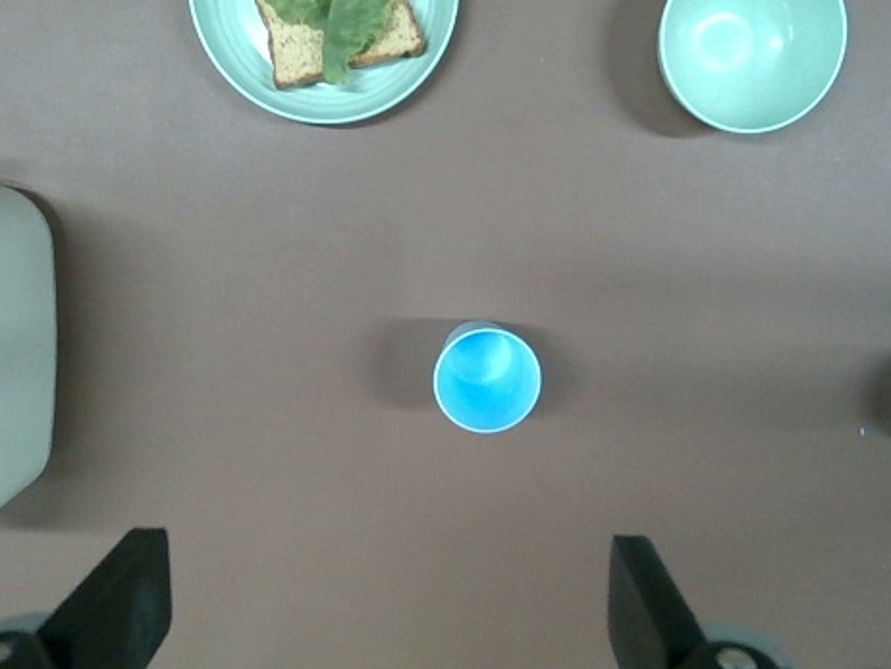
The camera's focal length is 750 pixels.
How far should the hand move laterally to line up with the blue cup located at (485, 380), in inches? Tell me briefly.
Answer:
Should be 1.9 inches to the right.
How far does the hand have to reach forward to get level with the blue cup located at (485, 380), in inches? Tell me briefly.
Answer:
Looks like 17.3 inches.
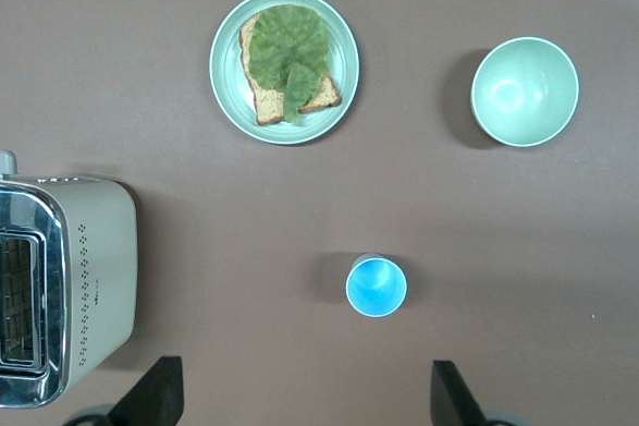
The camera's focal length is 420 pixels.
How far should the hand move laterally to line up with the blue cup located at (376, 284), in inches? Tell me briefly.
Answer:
Should be 2.7 inches to the right.
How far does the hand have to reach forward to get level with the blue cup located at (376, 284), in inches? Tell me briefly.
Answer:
Looks like 17.2 inches.
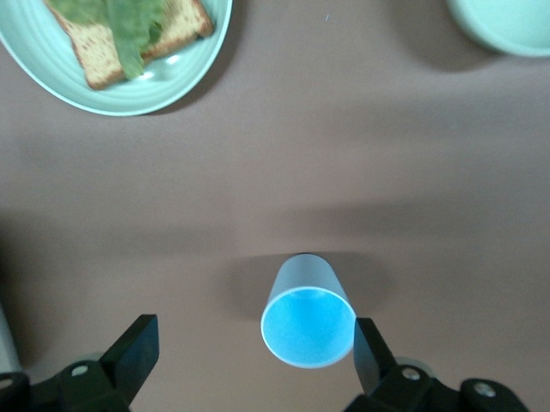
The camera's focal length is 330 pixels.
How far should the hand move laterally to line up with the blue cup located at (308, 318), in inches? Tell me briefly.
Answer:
Should be 1.6 inches to the right.
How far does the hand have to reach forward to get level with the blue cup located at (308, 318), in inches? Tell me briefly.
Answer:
Looks like 6.2 inches.
